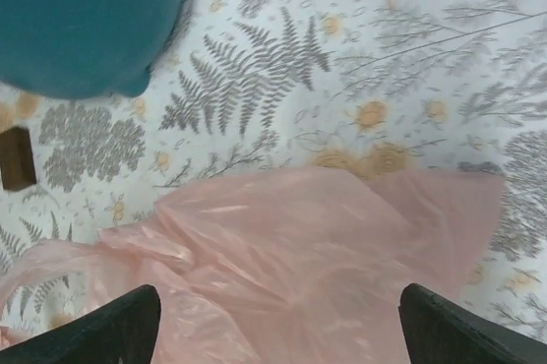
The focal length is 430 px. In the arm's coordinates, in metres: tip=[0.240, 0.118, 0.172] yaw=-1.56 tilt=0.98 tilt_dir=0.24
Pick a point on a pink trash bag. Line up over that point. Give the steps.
Pink trash bag: pixel (281, 253)
Spot straight below the gripper: (356, 280)
Error right in the picture ≈ -0.052 m
Error up in the picture ≈ 0.021 m
Picture right, in the arm's axes = (cos(yaw), sin(yaw)) = (cos(-1.56), sin(-1.56)) = (0.011, -1.000)
Picture up, in the arm's axes = (-sin(yaw), cos(yaw)) = (1.000, 0.011)
Move = error right × picture right + error up × picture up = -0.052 × (0.011, -1.000) + 0.021 × (1.000, 0.011) = (0.020, 0.052) m
New position = tip + move = (0.240, 0.118) + (0.020, 0.052) = (0.260, 0.170) m
Length of the move = √(0.020² + 0.052²) = 0.056 m
Lined up before moving (within 0.02 m)? 0.056 ≥ 0.02, so no
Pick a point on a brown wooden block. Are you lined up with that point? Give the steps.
Brown wooden block: pixel (15, 151)
Spot straight below the gripper: (356, 280)
Error right in the picture ≈ -0.333 m
Error up in the picture ≈ 0.127 m
Picture right, in the arm's axes = (cos(yaw), sin(yaw)) = (cos(-1.56), sin(-1.56)) = (0.011, -1.000)
Picture up, in the arm's axes = (-sin(yaw), cos(yaw)) = (1.000, 0.011)
Move = error right × picture right + error up × picture up = -0.333 × (0.011, -1.000) + 0.127 × (1.000, 0.011) = (0.123, 0.334) m
New position = tip + move = (0.240, 0.118) + (0.123, 0.334) = (0.363, 0.452) m
Length of the move = √(0.123² + 0.334²) = 0.356 m
Lined up (within 0.02 m)? 0.356 ≥ 0.02, so no
